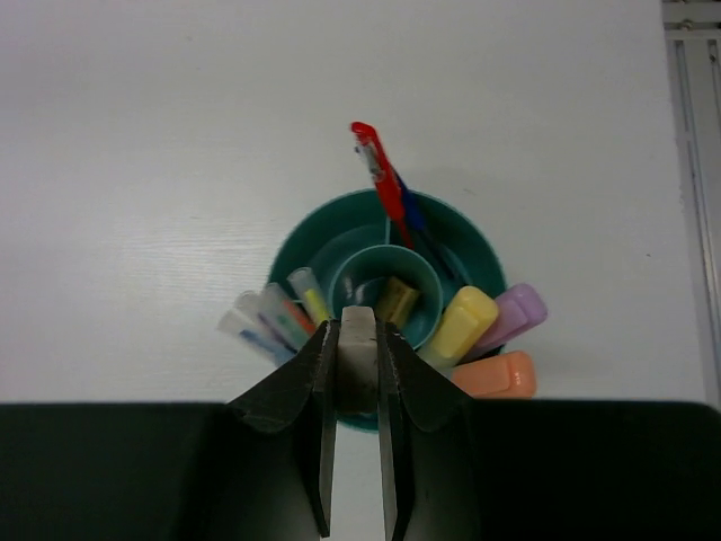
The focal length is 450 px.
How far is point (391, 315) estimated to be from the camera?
1.015 feet

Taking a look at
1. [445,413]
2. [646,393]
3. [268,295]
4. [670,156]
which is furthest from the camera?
[670,156]

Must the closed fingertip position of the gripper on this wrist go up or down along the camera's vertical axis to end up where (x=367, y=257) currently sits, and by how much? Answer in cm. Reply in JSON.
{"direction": "up", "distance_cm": 2.7}

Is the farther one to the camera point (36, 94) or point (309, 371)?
point (36, 94)

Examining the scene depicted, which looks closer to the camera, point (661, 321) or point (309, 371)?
point (309, 371)

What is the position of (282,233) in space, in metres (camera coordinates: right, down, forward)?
(-0.063, -0.029, 0.374)

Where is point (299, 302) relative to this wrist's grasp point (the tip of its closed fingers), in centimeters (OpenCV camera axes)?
(-3.5, 0.0, 12.0)

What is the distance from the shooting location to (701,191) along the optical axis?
380 millimetres

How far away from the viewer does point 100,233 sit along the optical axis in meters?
0.382

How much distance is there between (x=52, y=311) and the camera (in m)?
0.371

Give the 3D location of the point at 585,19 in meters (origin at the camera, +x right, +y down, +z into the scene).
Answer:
(0.209, -0.227, 0.400)

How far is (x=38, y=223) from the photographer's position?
15.23 inches

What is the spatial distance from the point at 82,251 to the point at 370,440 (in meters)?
0.289

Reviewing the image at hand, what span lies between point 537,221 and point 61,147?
42.7 centimetres

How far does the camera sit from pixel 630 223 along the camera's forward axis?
14.24 inches

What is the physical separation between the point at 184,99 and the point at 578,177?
0.355 m

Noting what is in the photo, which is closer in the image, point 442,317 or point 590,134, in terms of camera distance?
point 442,317

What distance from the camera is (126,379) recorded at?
1.170 ft

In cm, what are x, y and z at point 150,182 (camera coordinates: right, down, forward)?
(-18.2, -7.6, 39.0)

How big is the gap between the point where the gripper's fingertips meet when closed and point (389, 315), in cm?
16.3

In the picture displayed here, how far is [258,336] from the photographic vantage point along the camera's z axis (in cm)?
25.0

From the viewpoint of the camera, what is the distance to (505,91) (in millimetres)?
390

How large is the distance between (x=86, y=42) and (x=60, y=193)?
153 mm

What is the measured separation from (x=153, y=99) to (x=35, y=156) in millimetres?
119

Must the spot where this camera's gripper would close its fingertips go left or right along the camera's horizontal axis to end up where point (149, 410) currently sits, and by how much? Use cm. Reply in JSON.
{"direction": "left", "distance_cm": 1.6}

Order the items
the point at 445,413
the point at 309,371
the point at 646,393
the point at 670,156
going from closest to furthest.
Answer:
the point at 445,413, the point at 309,371, the point at 646,393, the point at 670,156

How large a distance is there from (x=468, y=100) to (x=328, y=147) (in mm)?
130
